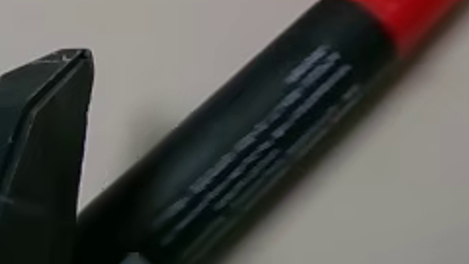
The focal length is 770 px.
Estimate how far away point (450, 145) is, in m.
0.138
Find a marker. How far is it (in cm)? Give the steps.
Location: (174, 204)
Opposite edges: (211, 95), (284, 177)
Size in the image = sqrt((284 - 211)**2 + (177 - 95)**2) = 110 px
Physical size ~ 1.8 cm
Distance from the camera = focal length * physical size / size in the image = 770 * 1.8 / 110 = 12.6 cm
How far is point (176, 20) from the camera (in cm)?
15.4
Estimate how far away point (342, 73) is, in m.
0.130
